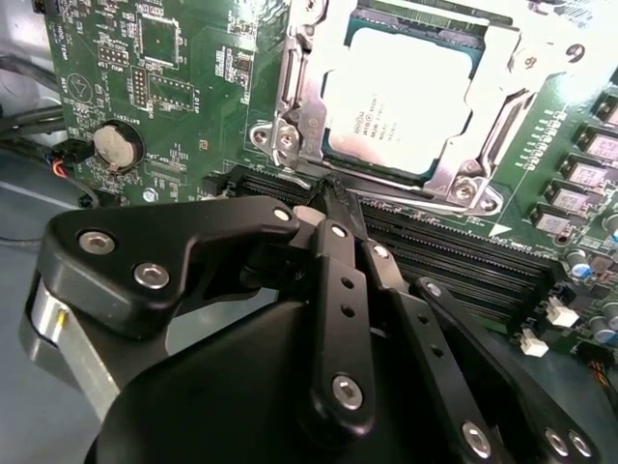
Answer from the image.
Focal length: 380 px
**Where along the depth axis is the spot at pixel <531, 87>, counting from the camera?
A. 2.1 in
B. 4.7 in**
B

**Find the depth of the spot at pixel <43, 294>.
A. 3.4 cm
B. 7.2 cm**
B

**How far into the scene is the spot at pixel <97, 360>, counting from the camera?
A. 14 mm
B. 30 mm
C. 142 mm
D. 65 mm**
D

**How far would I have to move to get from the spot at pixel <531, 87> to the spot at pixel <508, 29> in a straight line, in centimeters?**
2.0 cm

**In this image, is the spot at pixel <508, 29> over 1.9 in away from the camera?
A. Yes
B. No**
A

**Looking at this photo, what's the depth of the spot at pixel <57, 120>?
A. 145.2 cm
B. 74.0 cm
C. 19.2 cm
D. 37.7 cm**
C

